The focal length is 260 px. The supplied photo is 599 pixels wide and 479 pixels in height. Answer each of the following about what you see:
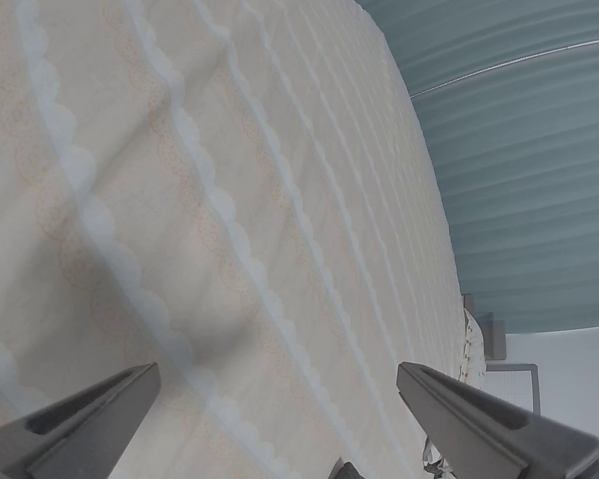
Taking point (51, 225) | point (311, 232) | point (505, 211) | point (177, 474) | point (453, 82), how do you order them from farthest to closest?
point (505, 211) → point (453, 82) → point (311, 232) → point (177, 474) → point (51, 225)

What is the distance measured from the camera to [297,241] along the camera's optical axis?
22.8 cm

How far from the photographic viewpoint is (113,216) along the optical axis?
113 mm

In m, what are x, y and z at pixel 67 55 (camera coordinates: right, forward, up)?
(-0.127, 0.092, 0.105)

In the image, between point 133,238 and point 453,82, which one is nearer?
point 133,238

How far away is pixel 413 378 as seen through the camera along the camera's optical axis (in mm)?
81

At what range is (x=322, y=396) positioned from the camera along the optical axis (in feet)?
0.742

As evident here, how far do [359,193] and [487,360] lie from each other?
1.795 m

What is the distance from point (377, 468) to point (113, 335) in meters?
0.420

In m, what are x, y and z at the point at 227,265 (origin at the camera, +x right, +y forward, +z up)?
(-0.048, 0.167, -0.017)

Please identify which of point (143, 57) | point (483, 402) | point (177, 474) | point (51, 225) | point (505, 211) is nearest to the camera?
point (483, 402)

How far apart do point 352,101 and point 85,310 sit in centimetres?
44.9

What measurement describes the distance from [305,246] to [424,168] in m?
0.823

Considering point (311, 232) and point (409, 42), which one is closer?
point (311, 232)

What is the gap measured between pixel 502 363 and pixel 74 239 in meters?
2.060

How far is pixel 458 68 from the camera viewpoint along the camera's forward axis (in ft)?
3.507

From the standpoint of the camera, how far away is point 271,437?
16.9 cm

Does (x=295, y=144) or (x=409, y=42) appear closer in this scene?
(x=295, y=144)

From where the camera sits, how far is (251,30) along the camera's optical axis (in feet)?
0.732

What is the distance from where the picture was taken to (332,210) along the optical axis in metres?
0.284

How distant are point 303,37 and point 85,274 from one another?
0.388 metres

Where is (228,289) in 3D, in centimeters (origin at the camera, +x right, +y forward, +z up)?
(-4.6, 16.5, -3.3)

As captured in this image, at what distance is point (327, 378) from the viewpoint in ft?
0.769
